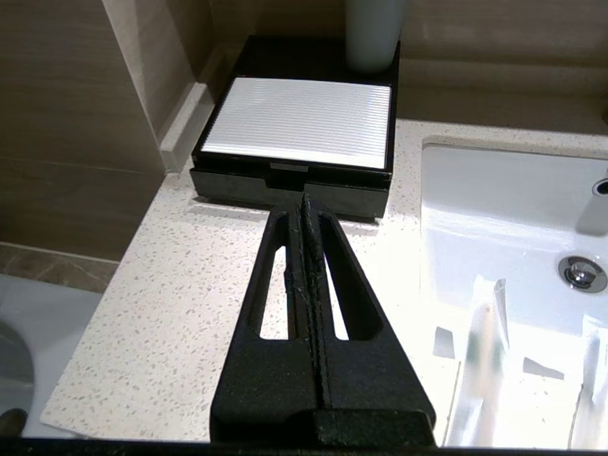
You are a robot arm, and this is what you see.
Q1. the depth at the spot at pixel (398, 118) (centimetres)? Round it. Leave out the unit.
A1. 58

Q2. how far is it the spot at pixel (398, 118) to the spot at pixel (191, 284)
I need it in centimetres. Round it. Leave out the unit.
A2. 36

Q3. Pick the farther one: the spot at pixel (594, 161) or the spot at pixel (2, 213).
A3. spot at pixel (2, 213)

